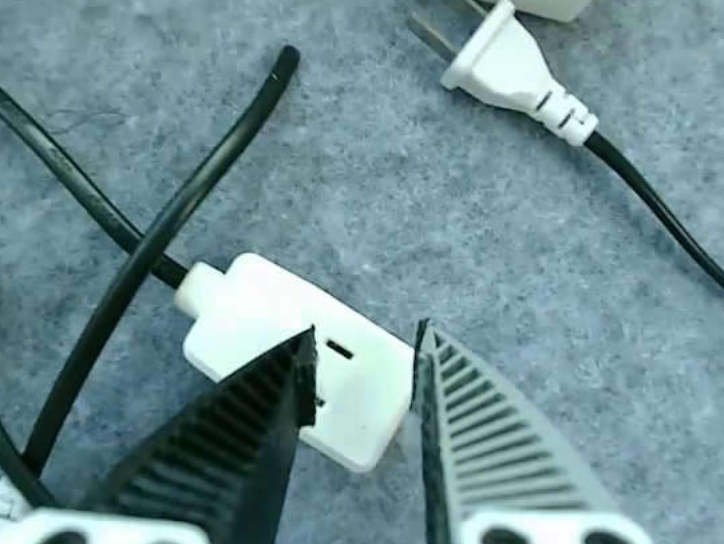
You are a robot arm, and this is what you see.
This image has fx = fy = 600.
So is the loose white two-prong plug @ x=505, y=63 further from the camera than 13 cm, would you say?
yes
So is point x=510, y=241 further from the camera than 20 cm, would you say?
no
So is the white outlet socket @ x=260, y=307 further from the camera than 6 cm, would you say?
yes
So is point x=668, y=453 further from the camera than 34 cm, would you say?
no
So is point x=193, y=85 further from the camera than 7 cm, would you say?
yes
